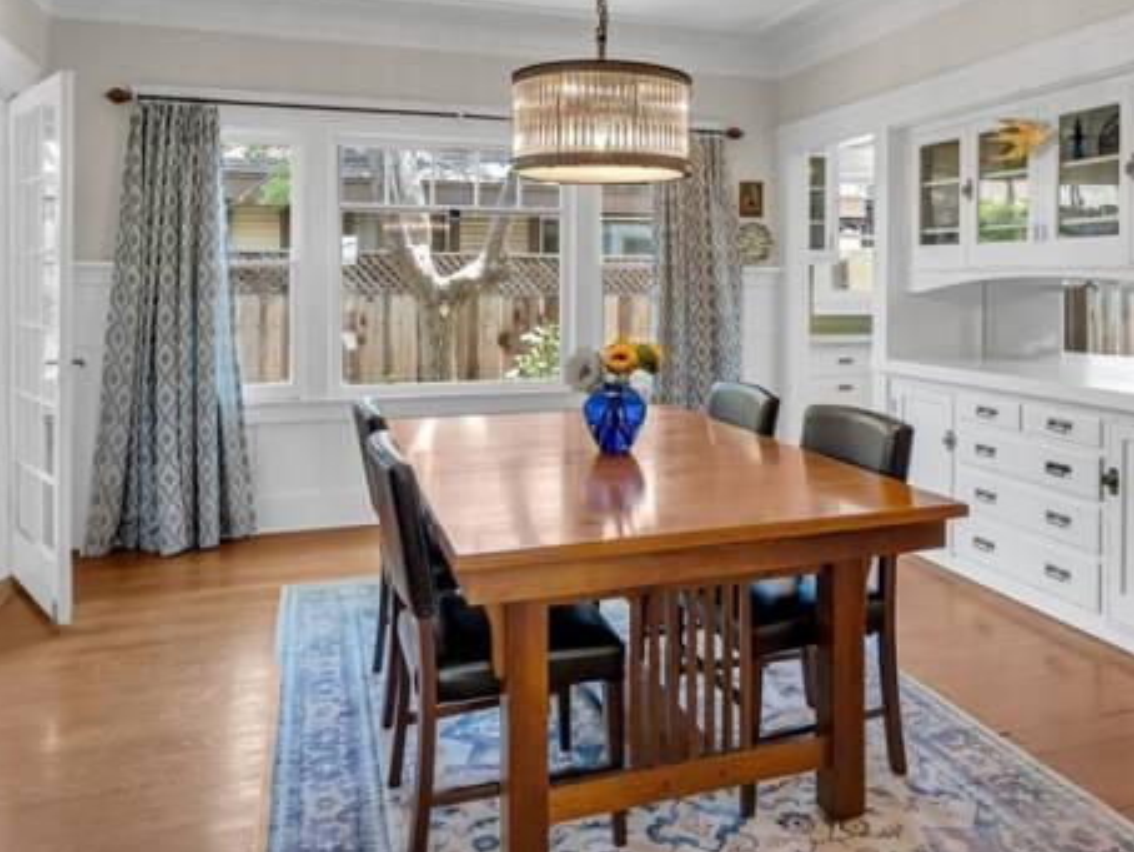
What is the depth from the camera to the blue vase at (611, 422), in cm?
276.6
